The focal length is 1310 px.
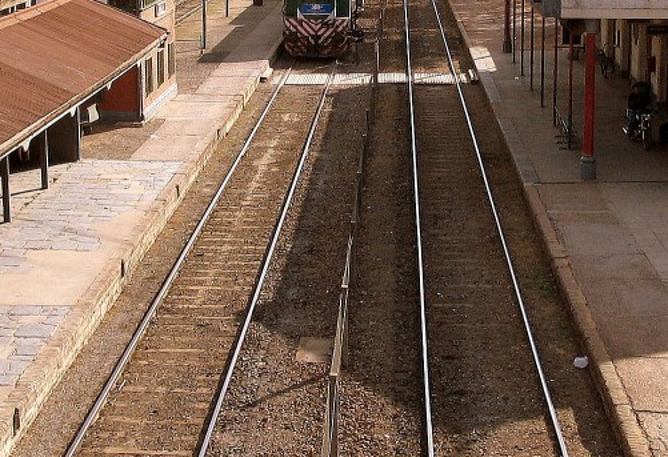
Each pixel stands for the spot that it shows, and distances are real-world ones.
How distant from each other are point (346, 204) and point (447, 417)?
28.0 feet

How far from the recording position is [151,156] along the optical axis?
23.8 meters

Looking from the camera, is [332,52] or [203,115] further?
[332,52]

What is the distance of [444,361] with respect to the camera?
13.9 meters

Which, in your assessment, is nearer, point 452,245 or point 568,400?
point 568,400

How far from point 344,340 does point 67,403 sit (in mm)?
3107

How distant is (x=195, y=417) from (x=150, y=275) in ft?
16.6

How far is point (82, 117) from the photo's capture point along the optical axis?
25.1m

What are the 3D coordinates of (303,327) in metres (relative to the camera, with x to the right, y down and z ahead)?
(-0.35, 1.13, 14.95)

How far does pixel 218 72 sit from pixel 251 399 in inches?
865

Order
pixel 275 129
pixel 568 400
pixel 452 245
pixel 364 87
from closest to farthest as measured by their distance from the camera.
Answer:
pixel 568 400, pixel 452 245, pixel 275 129, pixel 364 87

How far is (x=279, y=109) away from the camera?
2953cm

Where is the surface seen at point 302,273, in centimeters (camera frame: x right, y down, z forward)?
(-42, 59, 1700)

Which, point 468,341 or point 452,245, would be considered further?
point 452,245

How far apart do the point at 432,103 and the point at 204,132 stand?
6.36 meters

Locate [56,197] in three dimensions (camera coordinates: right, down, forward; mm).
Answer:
(-4405, -489, 20603)

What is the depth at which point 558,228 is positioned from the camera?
18.5 meters

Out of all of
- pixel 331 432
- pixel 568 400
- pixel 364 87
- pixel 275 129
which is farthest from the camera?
pixel 364 87

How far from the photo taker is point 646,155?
2318cm

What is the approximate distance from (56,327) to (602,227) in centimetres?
812

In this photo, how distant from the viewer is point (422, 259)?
1746 centimetres

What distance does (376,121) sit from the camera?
91.4 ft

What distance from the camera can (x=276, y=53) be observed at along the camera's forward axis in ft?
126
